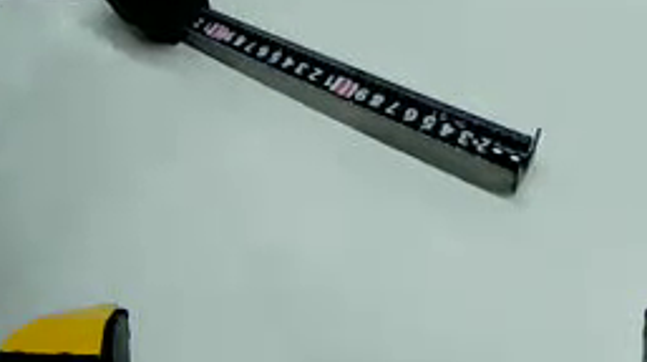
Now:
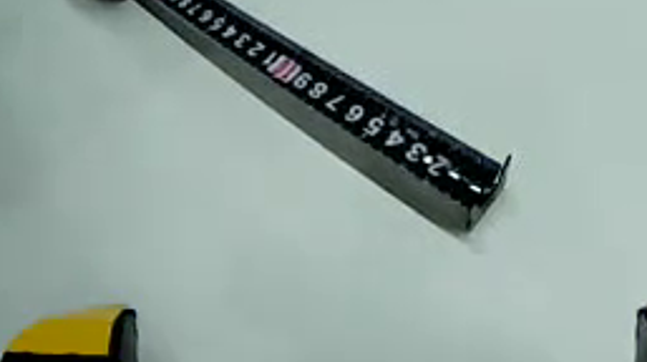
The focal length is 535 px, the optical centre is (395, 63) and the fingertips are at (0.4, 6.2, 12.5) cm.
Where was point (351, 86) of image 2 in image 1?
[402, 94]
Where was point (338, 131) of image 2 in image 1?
[399, 130]
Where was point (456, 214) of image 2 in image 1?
[503, 180]
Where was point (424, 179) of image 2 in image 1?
[476, 157]
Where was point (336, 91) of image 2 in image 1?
[391, 99]
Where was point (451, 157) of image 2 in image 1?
[493, 137]
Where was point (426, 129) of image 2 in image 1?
[469, 119]
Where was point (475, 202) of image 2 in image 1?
[517, 167]
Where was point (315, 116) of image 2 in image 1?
[378, 121]
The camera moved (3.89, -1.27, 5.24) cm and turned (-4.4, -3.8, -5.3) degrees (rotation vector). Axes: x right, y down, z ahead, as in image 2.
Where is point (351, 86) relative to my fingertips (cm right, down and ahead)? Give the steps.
Same point in image 1: (402, 94)
Lens distortion: small
With the camera's turn undone = (402, 94) rotated by (4.4, 3.8, 5.3) degrees = (436, 55)
Shift in x = 436 - 351 = 85 px
Pixels from centre = 436 - 395 = 41 px
Depth = (focal length × move right - pixels from centre × move ahead) / shift = (535 × 3.89 - 41 × 5.24) / 85 = (2081.15 - 214.84) / 85 = 1866.31 / 85 = 22.0 cm
Right of the camera = (x - centre x) × depth / focal length = (351 - 395) × 22.0 / 535 = -1.8 cm
Down from the camera = (y - centre y) × depth / focal length = (86 - 63) × 22.0 / 535 = 0.9 cm
From the fingertips = (right, down, depth) - fingertips = (-1.8, 0.9, 22.0) - (0.4, 6.2, 12.5) = (-2.2, -5.3, 9.5) cm
Is that point where the fingertips would close? no
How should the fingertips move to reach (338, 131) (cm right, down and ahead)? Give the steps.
Same point in image 1: (399, 130)
Lens distortion: small
With the camera's turn undone = (399, 130) rotated by (4.4, 3.8, 5.3) degrees = (430, 90)
Shift in x = 430 - 338 = 92 px
Pixels from centre = 430 - 395 = 35 px
Depth = (focal length × move right - pixels from centre × move ahead) / shift = (535 × 3.89 - 35 × 5.24) / 92 = (2081.15 - 183.4) / 92 = 1897.75 / 92 = 20.6 cm
Right of the camera = (x - centre x) × depth / focal length = (338 - 395) × 20.6 / 535 = -2.2 cm
Down from the camera = (y - centre y) × depth / focal length = (131 - 63) × 20.6 / 535 = 2.6 cm
From the fingertips = (right, down, depth) - fingertips = (-2.2, 2.6, 20.6) - (0.4, 6.2, 12.5) = (-2.6, -3.6, 8.1) cm
Is that point where the fingertips would close? no
